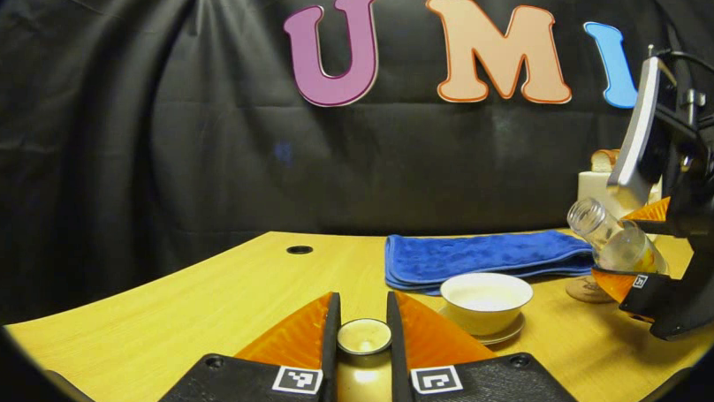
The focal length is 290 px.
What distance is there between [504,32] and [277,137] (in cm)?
63.6

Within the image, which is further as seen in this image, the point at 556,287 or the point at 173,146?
the point at 173,146

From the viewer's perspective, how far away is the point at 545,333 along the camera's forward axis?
197 millimetres

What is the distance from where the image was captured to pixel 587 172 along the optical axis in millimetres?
476

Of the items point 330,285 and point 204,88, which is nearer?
point 330,285

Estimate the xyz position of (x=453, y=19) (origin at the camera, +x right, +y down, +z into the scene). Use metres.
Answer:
(0.224, -0.470, 0.498)

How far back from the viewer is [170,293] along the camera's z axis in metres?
0.29

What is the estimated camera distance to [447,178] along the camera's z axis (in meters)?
0.60

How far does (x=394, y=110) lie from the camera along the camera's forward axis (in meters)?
0.59

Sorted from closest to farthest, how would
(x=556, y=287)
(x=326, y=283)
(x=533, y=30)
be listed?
1. (x=556, y=287)
2. (x=326, y=283)
3. (x=533, y=30)

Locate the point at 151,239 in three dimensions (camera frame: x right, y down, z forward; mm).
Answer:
(-492, 122, 545)

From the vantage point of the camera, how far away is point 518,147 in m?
0.55

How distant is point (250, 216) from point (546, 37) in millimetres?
912

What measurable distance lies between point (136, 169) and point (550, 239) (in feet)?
2.74

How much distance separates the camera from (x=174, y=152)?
555 millimetres

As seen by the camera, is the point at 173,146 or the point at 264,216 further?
the point at 264,216

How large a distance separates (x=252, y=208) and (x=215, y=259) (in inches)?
9.67

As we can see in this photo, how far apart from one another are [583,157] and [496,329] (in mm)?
552

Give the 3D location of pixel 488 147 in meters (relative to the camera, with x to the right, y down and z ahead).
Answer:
(0.290, -0.130, 0.565)

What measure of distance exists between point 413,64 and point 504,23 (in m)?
0.28

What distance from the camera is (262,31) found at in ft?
2.03

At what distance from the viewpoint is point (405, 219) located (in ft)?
2.10

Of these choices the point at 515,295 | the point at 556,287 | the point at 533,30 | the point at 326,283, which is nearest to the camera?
the point at 515,295
